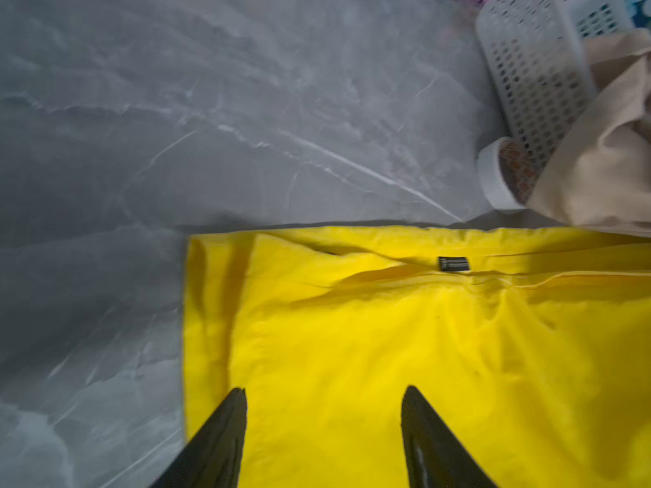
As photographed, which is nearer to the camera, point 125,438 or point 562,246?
point 125,438

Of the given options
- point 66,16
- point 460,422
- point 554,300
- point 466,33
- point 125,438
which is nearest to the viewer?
point 125,438

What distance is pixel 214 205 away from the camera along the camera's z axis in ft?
0.65

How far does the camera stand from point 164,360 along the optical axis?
0.17m

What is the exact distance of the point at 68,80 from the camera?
17.5 cm

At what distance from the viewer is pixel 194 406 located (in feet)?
0.54

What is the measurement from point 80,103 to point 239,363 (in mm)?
185

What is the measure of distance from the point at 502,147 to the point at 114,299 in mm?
419

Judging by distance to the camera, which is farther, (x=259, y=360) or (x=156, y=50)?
(x=156, y=50)

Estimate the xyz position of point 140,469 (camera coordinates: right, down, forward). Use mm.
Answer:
(-102, 117, 149)

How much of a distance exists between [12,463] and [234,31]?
299mm

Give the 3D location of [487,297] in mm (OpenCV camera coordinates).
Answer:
(153, 47, 256)

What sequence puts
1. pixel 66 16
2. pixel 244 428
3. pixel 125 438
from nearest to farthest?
1. pixel 244 428
2. pixel 125 438
3. pixel 66 16

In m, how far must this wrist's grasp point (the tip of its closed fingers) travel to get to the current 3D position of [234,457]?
0.03

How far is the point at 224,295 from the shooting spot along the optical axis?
0.564 ft

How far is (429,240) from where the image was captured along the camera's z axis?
0.861 ft

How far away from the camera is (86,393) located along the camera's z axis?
14.7 centimetres

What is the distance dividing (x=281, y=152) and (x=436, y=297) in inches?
6.93

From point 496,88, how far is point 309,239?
15.23 inches

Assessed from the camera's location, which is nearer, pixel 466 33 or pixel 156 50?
pixel 156 50

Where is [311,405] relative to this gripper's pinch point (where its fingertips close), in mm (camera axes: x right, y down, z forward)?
(-9, 47, 85)

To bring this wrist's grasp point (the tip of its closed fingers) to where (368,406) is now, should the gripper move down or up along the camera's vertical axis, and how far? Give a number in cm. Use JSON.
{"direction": "down", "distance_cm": 5.7}

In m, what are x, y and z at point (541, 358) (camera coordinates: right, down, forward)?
(0.189, 0.094, 0.236)

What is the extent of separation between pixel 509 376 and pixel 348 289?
16.9 centimetres

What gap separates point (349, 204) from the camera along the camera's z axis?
0.816 ft

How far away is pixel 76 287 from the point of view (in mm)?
155

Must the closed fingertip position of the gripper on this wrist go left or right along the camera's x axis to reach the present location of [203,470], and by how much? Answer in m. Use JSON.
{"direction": "left", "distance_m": 0.026}
